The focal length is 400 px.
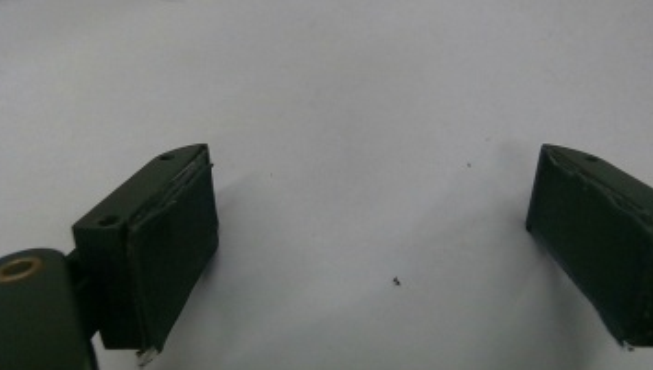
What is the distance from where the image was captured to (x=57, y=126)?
4.72 inches

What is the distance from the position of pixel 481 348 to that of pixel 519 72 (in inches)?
3.29

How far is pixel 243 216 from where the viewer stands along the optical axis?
0.107m

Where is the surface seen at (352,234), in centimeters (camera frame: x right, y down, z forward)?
(0.7, 1.3, 10.4)

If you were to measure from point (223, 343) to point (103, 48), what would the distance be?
3.95 inches

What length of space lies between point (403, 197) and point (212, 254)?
2.02 inches

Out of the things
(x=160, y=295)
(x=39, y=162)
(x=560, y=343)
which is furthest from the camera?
(x=39, y=162)

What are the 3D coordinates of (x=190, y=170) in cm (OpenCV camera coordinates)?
(-2.7, -0.3, 8.2)

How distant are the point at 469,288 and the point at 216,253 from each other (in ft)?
0.210

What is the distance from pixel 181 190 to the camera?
0.077 metres

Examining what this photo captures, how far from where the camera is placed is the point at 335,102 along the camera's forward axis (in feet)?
0.393

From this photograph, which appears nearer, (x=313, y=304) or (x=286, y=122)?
(x=313, y=304)

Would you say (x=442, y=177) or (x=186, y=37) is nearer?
(x=442, y=177)

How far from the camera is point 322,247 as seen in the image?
0.103m

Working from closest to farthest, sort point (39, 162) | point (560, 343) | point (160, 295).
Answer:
1. point (160, 295)
2. point (560, 343)
3. point (39, 162)

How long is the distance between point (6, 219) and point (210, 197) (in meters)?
0.061

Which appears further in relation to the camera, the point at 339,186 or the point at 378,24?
the point at 378,24

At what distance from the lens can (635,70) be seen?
0.397ft

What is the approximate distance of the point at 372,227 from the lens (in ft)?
0.341

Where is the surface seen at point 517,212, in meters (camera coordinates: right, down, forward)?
(0.051, 0.007, 0.104)

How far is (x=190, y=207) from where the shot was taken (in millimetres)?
81

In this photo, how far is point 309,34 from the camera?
0.131 m

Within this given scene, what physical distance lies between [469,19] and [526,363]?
0.106m
